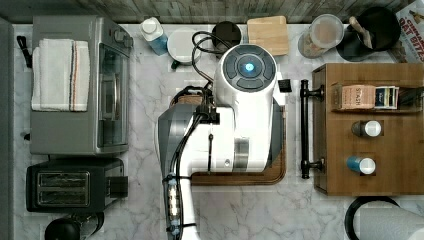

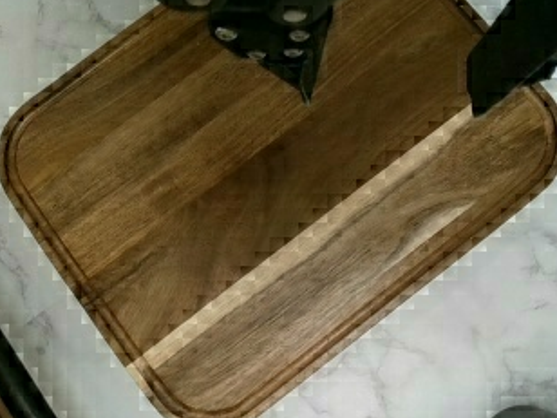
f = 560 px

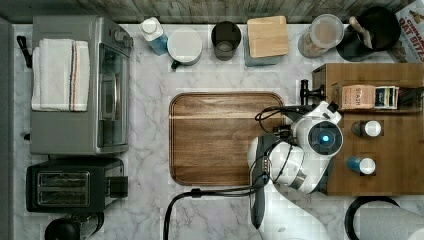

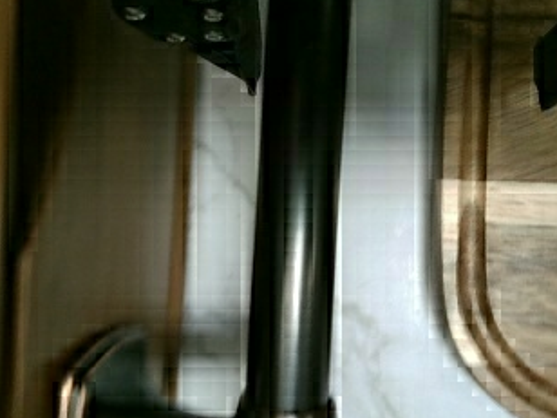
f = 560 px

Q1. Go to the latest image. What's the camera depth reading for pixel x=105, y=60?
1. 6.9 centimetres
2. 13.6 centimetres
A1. 2. 13.6 centimetres

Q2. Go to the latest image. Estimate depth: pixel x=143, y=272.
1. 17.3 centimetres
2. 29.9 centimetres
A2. 1. 17.3 centimetres

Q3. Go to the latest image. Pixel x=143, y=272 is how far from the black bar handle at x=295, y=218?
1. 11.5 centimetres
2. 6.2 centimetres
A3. 2. 6.2 centimetres

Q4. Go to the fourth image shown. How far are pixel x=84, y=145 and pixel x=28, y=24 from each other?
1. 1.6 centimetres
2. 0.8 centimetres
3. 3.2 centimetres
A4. 3. 3.2 centimetres

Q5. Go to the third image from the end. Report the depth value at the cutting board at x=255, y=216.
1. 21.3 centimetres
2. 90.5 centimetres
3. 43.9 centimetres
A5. 3. 43.9 centimetres

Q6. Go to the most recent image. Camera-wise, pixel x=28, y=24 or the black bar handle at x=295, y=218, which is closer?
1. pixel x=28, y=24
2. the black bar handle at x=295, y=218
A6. 1. pixel x=28, y=24

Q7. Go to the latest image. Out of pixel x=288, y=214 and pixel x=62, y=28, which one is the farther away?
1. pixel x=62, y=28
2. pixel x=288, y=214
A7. 2. pixel x=288, y=214

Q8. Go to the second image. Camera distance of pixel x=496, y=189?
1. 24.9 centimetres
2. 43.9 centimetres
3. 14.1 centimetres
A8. 2. 43.9 centimetres

